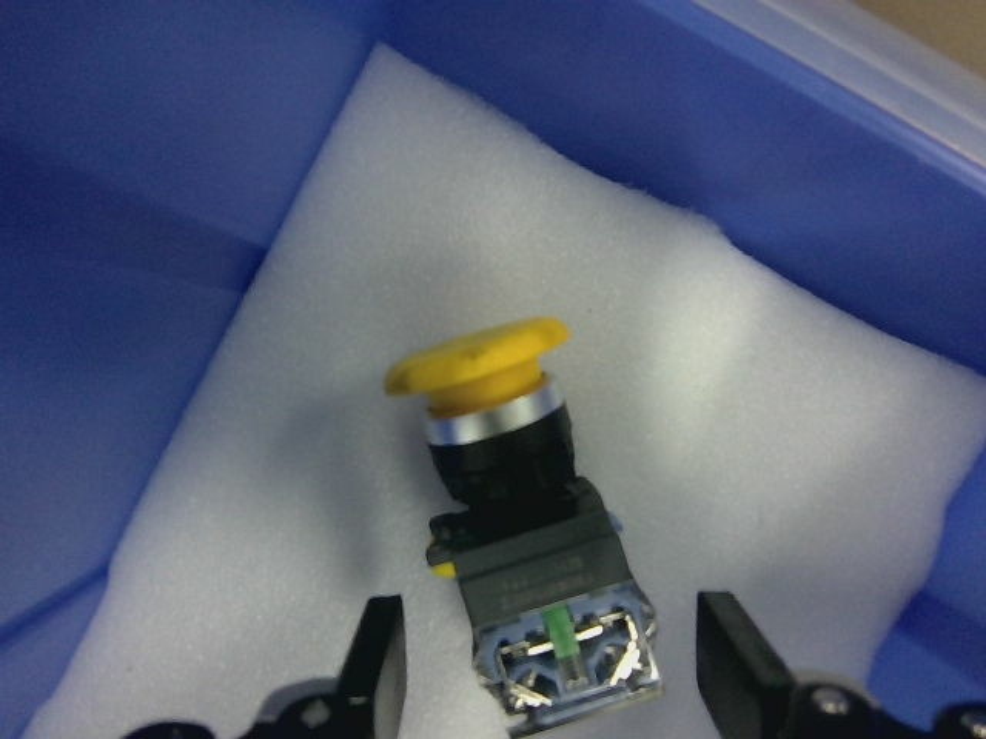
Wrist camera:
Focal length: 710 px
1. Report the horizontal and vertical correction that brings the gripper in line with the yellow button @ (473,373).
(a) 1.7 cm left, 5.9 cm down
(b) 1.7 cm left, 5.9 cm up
(b)
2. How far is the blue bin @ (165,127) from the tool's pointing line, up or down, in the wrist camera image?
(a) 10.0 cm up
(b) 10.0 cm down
(a)
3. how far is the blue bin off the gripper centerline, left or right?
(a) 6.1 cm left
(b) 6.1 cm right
(a)
